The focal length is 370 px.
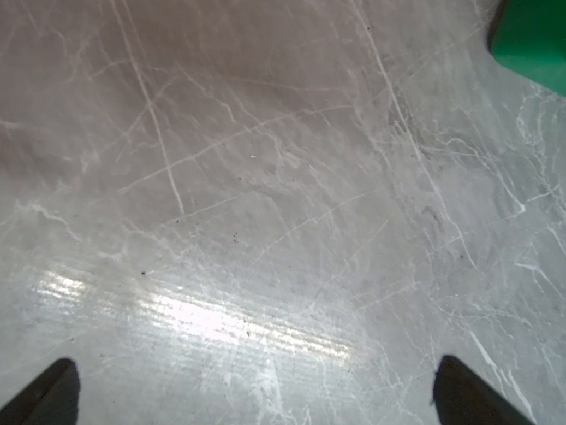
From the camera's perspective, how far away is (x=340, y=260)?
0.575ft

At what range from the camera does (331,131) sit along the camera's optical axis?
6.10 inches

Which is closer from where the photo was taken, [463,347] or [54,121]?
[54,121]

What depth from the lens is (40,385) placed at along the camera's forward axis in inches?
3.18

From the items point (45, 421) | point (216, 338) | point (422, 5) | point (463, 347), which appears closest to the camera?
point (45, 421)

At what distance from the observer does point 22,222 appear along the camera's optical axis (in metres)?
0.133

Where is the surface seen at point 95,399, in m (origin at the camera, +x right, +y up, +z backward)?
(-0.082, -0.075, -0.163)

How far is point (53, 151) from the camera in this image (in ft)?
0.421

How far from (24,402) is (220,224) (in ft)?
0.289

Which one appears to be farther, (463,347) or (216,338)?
(463,347)

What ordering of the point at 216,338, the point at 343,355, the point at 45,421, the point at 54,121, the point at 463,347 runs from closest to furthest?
1. the point at 45,421
2. the point at 54,121
3. the point at 216,338
4. the point at 343,355
5. the point at 463,347

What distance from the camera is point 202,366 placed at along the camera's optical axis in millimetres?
172

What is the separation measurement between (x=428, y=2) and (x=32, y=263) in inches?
7.36

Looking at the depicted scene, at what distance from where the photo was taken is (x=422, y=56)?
6.13 inches

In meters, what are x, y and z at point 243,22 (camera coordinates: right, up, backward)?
(-0.015, 0.068, -0.132)

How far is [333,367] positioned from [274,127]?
116 mm

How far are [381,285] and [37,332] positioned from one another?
15.1 centimetres

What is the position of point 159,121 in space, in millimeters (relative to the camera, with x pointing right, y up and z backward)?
(-48, 33, -135)

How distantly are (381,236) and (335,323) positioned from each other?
0.045m

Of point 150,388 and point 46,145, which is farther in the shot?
point 150,388

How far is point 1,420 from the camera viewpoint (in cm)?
7.1

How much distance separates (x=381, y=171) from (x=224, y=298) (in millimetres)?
88

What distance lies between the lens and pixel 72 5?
0.116 metres
